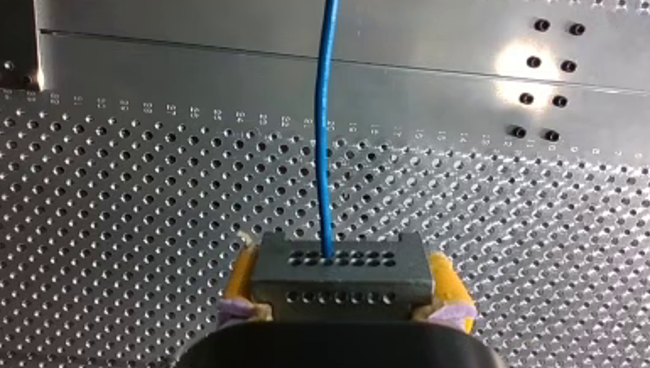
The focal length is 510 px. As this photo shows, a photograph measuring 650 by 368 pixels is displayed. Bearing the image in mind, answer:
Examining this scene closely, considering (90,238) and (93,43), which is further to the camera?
(90,238)

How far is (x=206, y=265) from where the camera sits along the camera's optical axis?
49.2cm

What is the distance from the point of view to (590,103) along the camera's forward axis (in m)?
0.441

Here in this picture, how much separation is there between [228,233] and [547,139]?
0.304 m

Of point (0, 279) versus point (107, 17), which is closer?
point (107, 17)

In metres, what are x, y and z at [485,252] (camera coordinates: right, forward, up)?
(0.155, 0.486, -0.066)

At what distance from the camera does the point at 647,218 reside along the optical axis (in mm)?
472

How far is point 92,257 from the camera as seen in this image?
49.0 cm

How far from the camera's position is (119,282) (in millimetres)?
501

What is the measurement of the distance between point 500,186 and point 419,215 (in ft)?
0.257

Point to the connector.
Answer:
[340, 267]

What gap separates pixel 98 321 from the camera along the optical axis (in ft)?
1.677

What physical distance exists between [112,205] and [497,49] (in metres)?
0.369

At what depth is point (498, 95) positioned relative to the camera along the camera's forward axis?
44.0 centimetres

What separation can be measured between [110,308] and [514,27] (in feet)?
1.499

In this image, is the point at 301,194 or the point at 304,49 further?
the point at 301,194

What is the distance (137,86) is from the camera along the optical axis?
1.451 ft

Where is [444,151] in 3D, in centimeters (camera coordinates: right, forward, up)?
(10.8, 45.5, 3.0)
